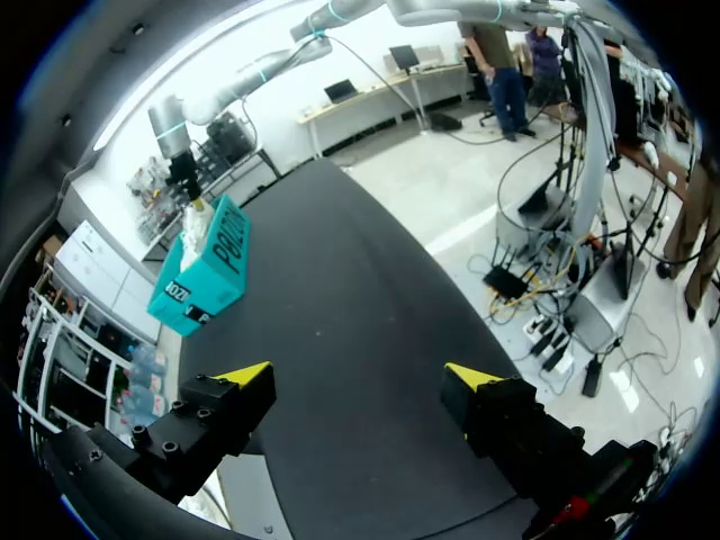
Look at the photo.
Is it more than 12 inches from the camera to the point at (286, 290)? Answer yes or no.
yes

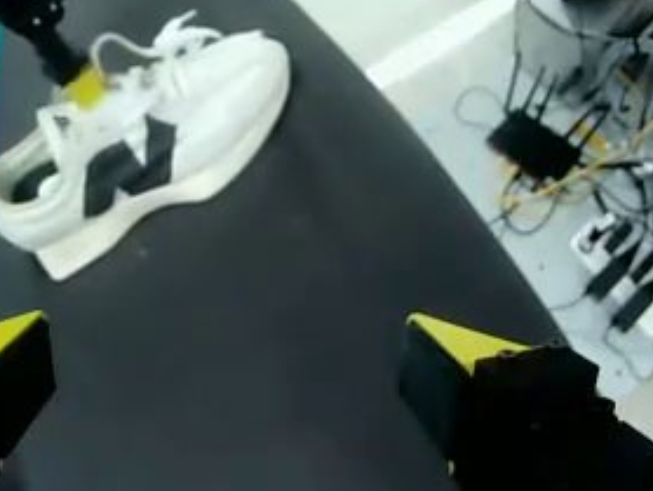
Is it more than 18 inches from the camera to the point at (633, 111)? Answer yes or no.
yes

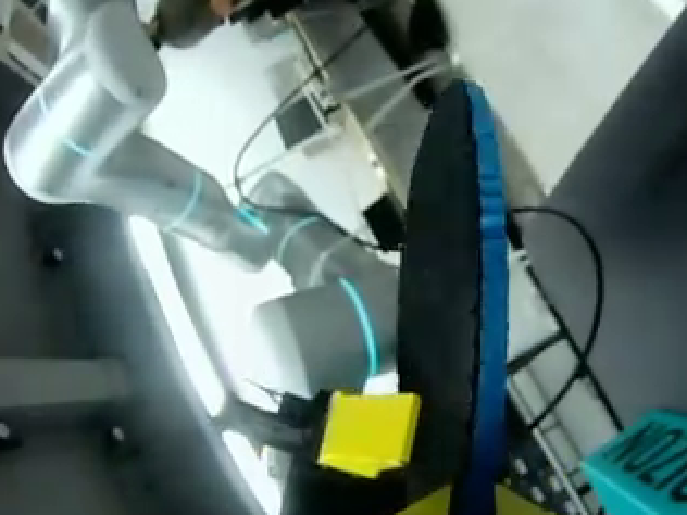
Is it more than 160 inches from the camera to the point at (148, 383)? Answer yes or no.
no

